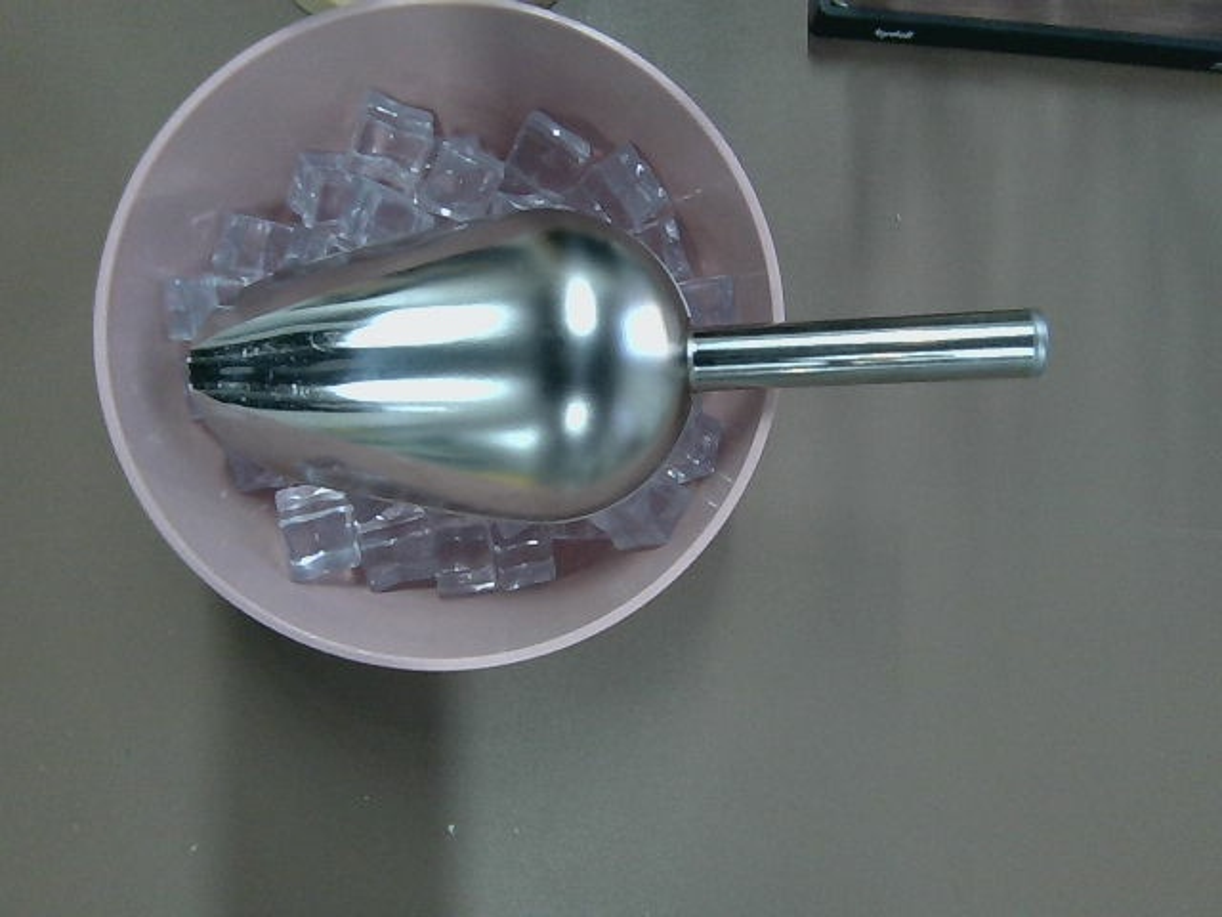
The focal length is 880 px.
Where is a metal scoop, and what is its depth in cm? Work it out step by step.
Pixel: (503, 367)
Endpoints: (583, 216), (647, 476)
Size in the image = √((647 − 583)² + (476 − 216)²) = 268 px
Actual size ≈ 7.7 cm
Depth = focal length × actual size ÷ size in the image = 880 × 7.7 ÷ 268 = 25.3 cm
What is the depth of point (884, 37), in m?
0.37
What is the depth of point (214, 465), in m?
0.28
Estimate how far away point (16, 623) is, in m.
0.34
